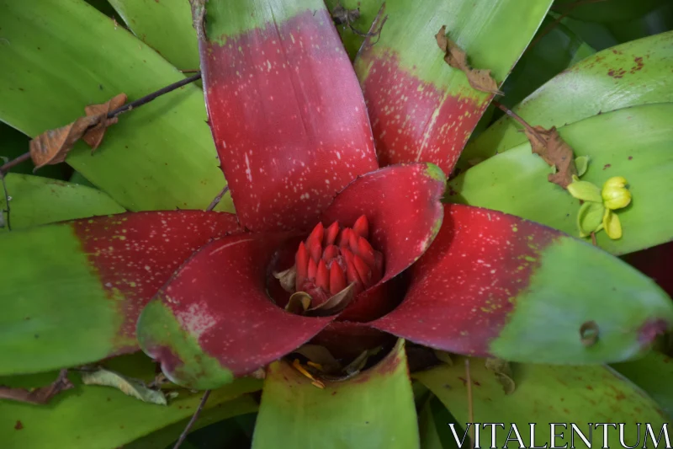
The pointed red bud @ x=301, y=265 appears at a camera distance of 44.4 centimeters.
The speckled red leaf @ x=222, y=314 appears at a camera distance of 40.1 centimeters.
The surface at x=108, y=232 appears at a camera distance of 43.2 centimeters.
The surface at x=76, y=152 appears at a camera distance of 47.4 centimeters.
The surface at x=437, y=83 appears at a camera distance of 46.7 centimeters.
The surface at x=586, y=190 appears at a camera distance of 43.9 centimeters.
